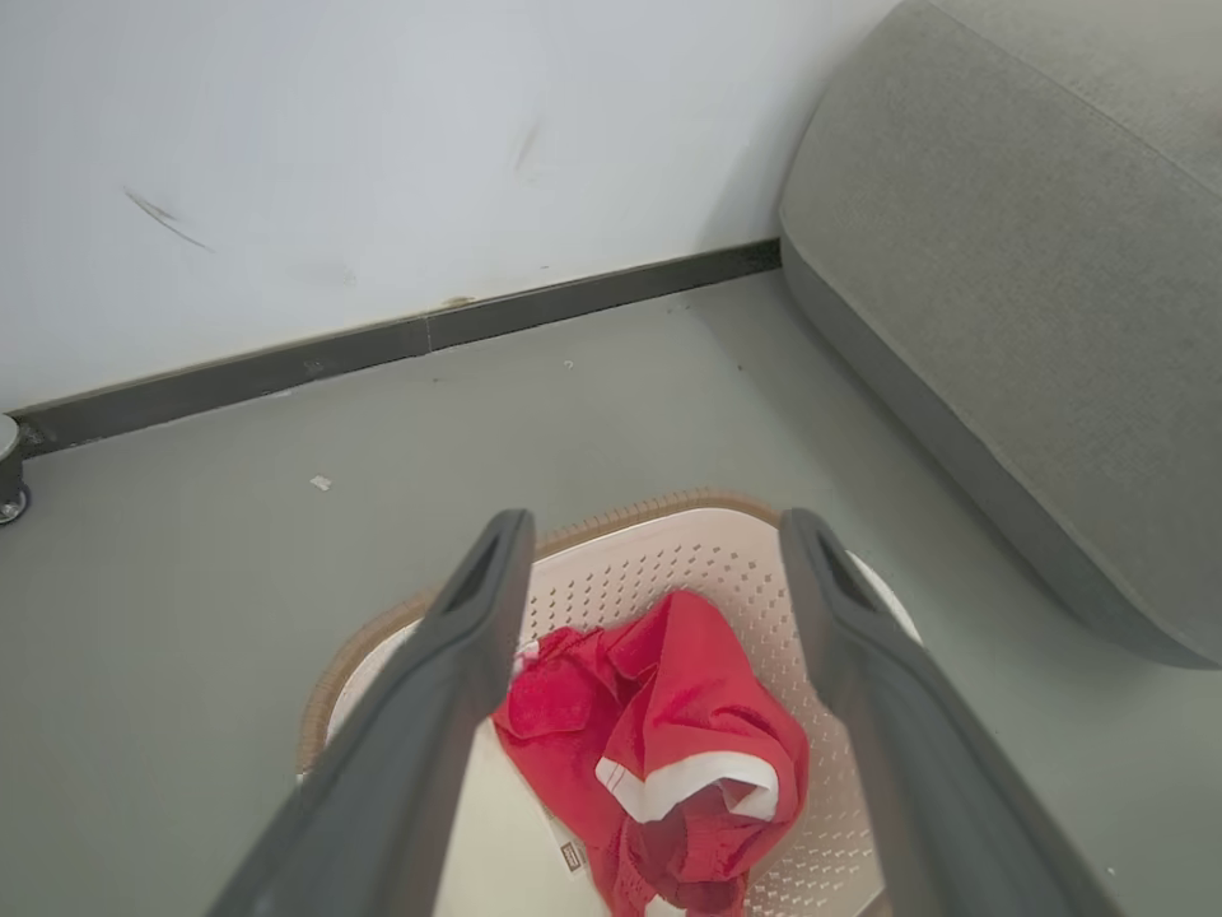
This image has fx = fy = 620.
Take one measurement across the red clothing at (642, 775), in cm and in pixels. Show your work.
Actual size ≈ 14.5 cm
Endpoints: (567, 826), (768, 692)
Size in the image = √((768 - 567)² + (826 - 692)²) = 242 px
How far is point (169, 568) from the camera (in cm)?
41.4
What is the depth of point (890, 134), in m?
0.49
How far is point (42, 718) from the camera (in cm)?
34.6
